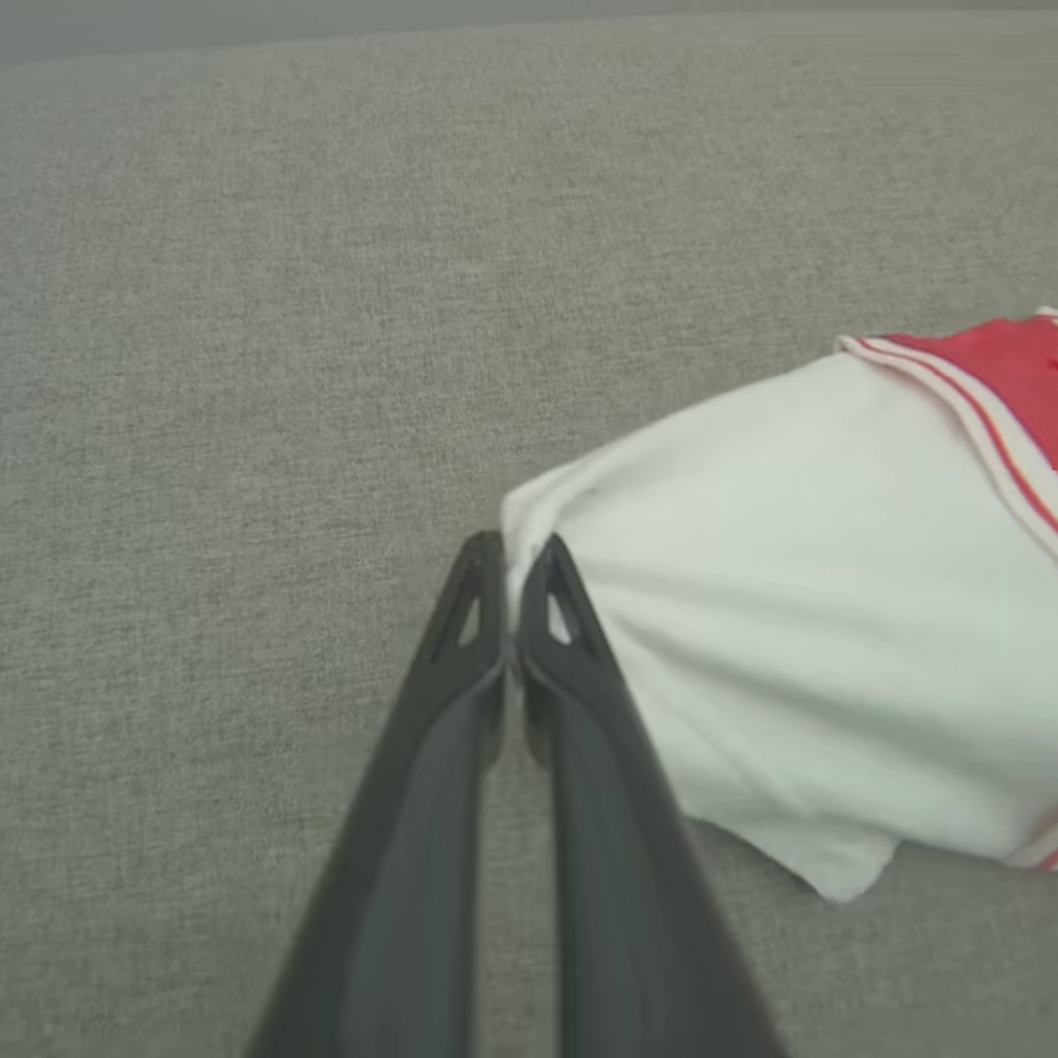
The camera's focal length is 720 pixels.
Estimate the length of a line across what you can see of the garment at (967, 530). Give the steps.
Physical size ≈ 13.0 cm
Endpoints: (964, 332), (973, 852)
Size in pixels = sqrt((973 - 964)^2 + (852 - 332)^2) = 520 px
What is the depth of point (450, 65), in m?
0.261
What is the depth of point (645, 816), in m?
0.063
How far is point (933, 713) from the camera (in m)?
0.135
